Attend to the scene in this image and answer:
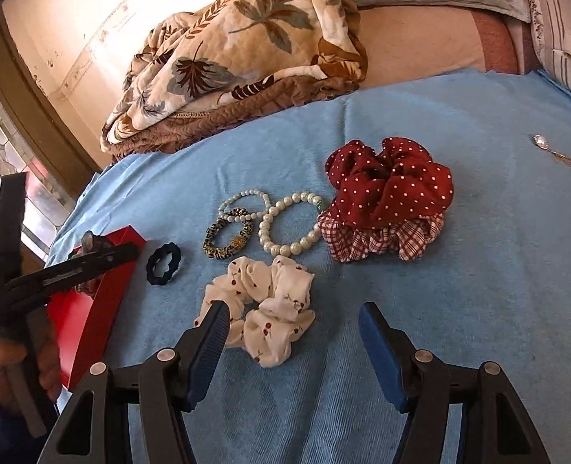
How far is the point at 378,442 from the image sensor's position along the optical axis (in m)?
0.094

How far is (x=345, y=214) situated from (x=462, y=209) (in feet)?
0.342

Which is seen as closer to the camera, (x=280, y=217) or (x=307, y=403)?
(x=307, y=403)

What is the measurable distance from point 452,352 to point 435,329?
19mm

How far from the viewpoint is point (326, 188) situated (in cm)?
23.8

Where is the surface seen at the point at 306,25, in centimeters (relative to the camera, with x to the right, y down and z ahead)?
(3.1, -35.1, 31.8)

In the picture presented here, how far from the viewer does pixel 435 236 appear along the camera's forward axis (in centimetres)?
14.7

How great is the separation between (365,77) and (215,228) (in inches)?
14.63

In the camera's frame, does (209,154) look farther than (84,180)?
No

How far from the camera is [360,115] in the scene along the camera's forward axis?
0.308m

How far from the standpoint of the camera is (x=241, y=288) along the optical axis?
165mm

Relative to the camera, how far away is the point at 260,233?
23.1 centimetres

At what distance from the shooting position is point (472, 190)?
16.6cm

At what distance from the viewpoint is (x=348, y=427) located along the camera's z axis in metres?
0.107

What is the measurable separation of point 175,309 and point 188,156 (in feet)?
1.130

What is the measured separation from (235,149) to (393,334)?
36.7 cm

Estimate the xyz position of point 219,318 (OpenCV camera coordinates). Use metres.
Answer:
(-0.028, 0.036, 0.098)

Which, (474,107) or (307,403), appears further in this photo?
(474,107)

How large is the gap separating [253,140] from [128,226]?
0.228 metres

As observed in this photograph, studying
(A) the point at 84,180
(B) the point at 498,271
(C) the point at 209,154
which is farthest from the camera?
(A) the point at 84,180

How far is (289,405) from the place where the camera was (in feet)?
0.420

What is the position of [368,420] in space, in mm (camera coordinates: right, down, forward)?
(46, 105, 105)

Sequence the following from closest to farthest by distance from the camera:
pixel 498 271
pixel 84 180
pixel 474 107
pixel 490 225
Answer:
1. pixel 498 271
2. pixel 490 225
3. pixel 474 107
4. pixel 84 180
